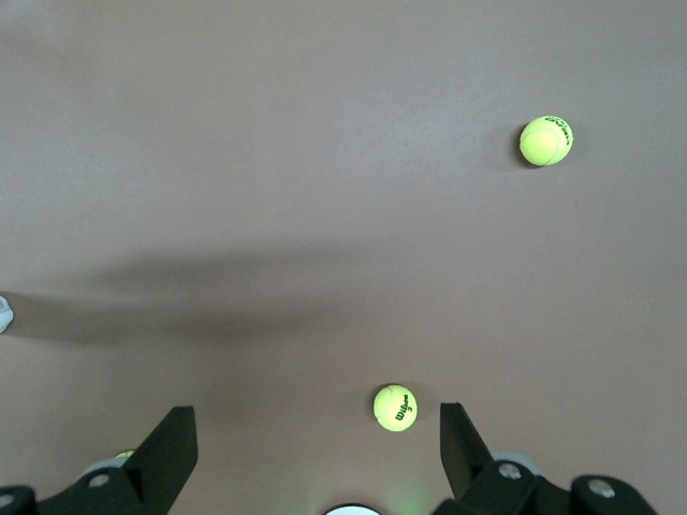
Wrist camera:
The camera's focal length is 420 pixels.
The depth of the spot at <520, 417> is 69 centimetres.
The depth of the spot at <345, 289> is 66 centimetres.
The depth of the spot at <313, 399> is 70 centimetres.
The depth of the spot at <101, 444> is 73 centimetres.
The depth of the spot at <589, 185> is 62 centimetres.
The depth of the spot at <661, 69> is 58 centimetres.
